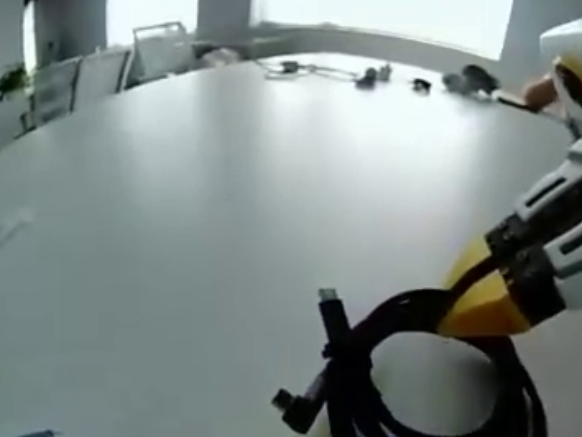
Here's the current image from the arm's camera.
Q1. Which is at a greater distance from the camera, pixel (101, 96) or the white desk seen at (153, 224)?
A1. That's pixel (101, 96).

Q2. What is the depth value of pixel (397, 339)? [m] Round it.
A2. The camera is 0.17m from pixel (397, 339).

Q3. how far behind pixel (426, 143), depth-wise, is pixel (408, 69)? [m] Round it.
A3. Approximately 0.81m.

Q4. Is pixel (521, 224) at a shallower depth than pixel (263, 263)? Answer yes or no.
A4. Yes.

